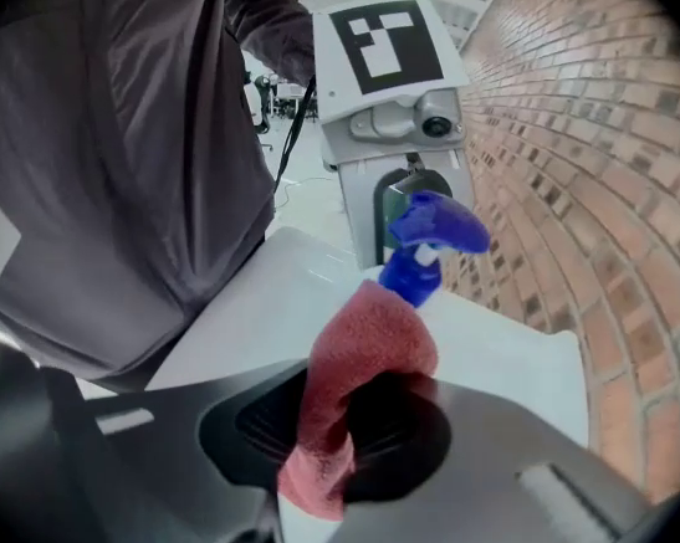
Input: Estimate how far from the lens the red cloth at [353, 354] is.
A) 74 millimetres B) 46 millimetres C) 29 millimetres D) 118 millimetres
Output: A
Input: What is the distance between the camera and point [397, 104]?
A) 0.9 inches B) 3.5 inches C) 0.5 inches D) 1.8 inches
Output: B
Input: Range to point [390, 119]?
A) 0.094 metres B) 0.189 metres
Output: A
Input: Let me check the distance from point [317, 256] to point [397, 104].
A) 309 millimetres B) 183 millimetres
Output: B
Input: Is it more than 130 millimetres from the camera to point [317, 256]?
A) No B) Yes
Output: B
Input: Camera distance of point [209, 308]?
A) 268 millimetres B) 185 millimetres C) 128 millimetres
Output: B
